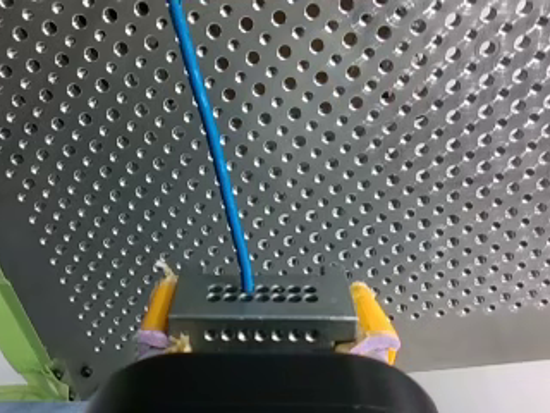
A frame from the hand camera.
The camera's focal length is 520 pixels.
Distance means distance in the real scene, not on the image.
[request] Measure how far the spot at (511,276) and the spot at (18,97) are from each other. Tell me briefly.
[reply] It comes to 38.5 cm.
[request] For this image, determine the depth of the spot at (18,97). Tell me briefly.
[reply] About 34.6 cm from the camera.
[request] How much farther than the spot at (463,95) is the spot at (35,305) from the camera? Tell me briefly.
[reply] I'd say 10.2 cm.
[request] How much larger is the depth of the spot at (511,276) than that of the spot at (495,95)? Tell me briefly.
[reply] Just about 7.5 cm.
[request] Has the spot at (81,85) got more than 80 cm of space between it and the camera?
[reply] No.
